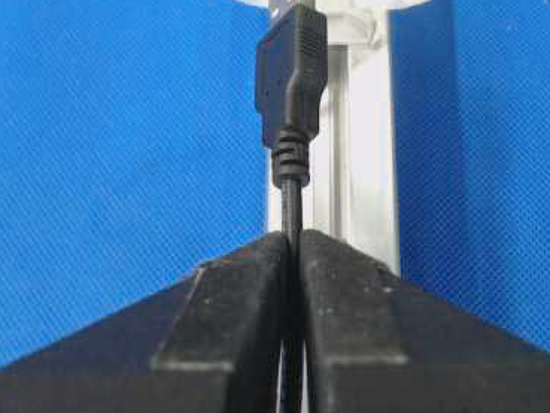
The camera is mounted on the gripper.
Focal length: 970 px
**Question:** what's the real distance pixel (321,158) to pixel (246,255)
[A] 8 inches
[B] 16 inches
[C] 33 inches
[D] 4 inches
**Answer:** D

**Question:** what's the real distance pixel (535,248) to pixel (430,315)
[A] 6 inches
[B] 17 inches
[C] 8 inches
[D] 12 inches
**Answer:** A

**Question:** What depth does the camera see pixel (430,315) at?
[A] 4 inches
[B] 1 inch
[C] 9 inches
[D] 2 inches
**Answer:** A

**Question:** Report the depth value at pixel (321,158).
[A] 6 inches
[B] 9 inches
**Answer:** B

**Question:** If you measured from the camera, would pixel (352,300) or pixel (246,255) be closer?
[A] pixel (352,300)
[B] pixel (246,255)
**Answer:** A

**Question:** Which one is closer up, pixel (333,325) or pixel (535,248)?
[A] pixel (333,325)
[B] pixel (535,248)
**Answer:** A

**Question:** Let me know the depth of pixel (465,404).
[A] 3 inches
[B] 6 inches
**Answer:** A

